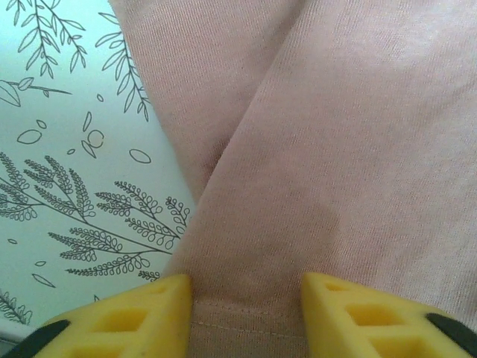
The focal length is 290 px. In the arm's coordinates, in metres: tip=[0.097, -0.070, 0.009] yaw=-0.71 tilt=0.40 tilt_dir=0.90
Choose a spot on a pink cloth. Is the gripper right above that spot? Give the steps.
Pink cloth: at (318, 118)
Spot straight below the gripper: (246, 283)
Error right in the image ≈ 0.024 m
Error up in the image ≈ 0.054 m
Image right, in the arm's axes = (cos(yaw), sin(yaw)) = (cos(-0.71), sin(-0.71)) = (0.758, -0.652)
Image up, in the arm's axes = (-sin(yaw), cos(yaw)) = (0.652, 0.758)
Move = error right × image right + error up × image up = 0.024 × (0.758, -0.652) + 0.054 × (0.652, 0.758) = (0.053, 0.025) m
Target = tip + move = (0.097, -0.070) + (0.053, 0.025) = (0.150, -0.045) m
Distance to move = √(0.053² + 0.025²) = 0.059 m
Lined up (within 0.02 m)? 0.059 ≥ 0.02, so no
